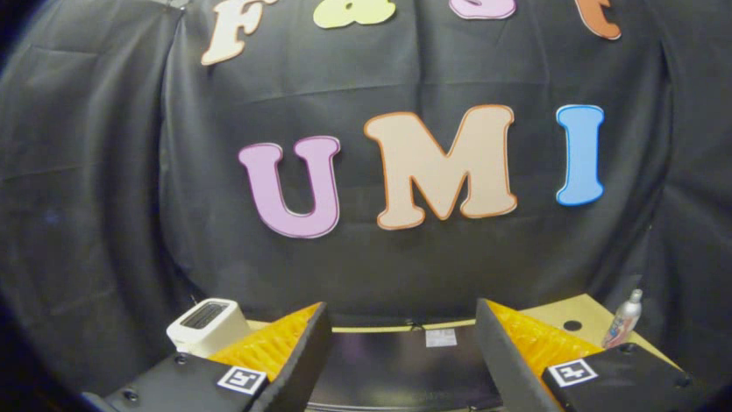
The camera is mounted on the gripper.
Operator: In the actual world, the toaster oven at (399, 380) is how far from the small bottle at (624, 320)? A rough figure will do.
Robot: 53 cm
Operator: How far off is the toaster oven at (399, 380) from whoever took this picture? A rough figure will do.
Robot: 32 cm
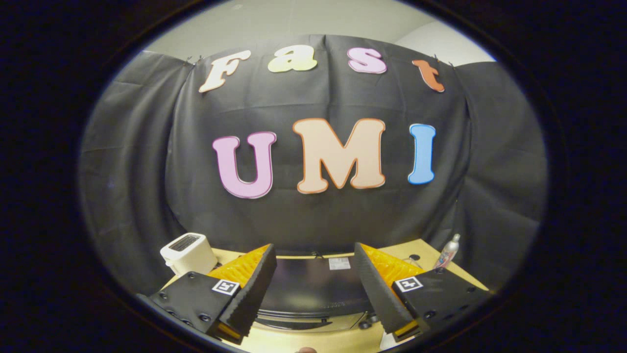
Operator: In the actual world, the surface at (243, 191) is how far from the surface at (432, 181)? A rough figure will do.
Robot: 86 cm
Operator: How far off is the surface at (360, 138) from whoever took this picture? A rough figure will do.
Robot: 57 cm
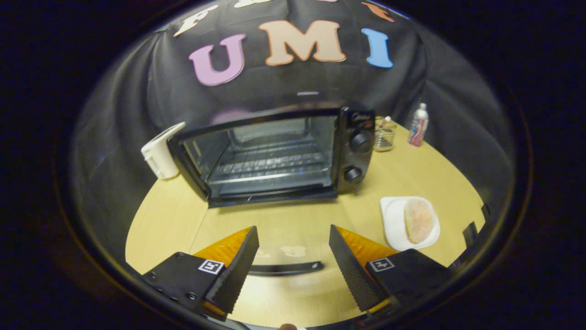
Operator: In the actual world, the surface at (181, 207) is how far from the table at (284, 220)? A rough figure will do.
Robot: 28 cm
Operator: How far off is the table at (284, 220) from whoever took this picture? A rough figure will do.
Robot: 26 cm
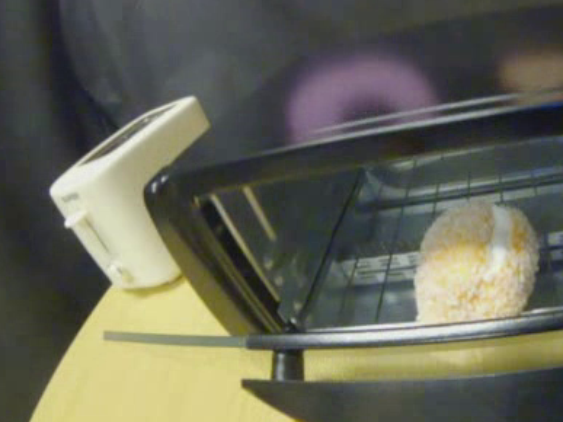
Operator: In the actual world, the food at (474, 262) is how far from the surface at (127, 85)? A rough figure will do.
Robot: 81 cm
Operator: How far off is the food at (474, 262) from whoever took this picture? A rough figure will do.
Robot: 19 cm
